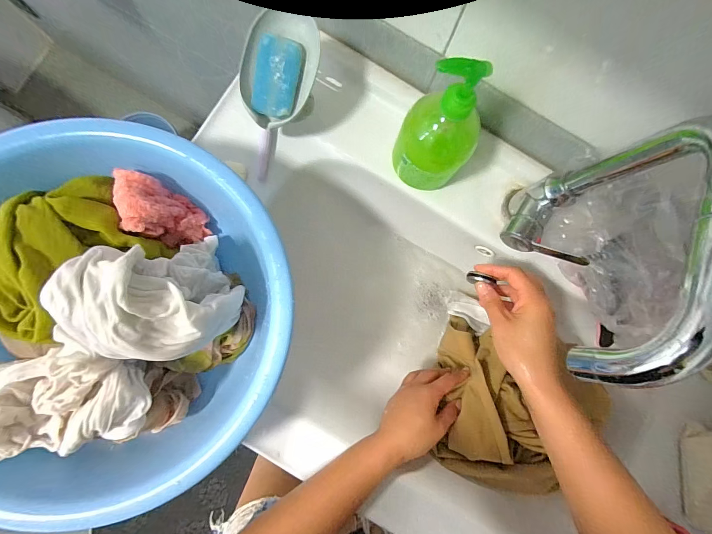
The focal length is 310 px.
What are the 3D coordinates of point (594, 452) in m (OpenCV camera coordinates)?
(0.210, 0.163, 0.273)

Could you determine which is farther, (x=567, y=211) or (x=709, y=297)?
(x=567, y=211)

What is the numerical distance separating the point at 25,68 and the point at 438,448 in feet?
4.941

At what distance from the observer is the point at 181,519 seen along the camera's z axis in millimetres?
994

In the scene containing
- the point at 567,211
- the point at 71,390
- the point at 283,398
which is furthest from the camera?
the point at 283,398

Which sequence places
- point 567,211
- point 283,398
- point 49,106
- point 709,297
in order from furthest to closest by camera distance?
1. point 49,106
2. point 283,398
3. point 567,211
4. point 709,297

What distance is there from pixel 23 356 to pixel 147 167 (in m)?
0.217

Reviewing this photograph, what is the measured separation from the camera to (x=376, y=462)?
0.334 m

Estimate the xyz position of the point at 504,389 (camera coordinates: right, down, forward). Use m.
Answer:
(0.195, 0.160, 0.408)

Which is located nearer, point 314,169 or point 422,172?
point 422,172

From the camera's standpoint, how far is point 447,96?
278 millimetres

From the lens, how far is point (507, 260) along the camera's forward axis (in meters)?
0.407

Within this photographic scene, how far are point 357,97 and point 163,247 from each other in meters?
0.295

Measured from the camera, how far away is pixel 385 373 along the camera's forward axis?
1.574 ft

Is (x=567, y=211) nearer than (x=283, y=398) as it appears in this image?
Yes

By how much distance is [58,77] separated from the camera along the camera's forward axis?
3.342 feet

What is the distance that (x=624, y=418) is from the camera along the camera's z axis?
0.417 meters

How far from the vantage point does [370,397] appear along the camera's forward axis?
1.501 ft

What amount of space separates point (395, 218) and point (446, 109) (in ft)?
0.720

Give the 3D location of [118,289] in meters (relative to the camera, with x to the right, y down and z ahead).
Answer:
(-0.169, 0.016, 0.222)

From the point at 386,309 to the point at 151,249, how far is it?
33.2 centimetres

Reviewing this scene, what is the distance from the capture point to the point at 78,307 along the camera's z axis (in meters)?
0.225

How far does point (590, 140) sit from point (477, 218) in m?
0.138
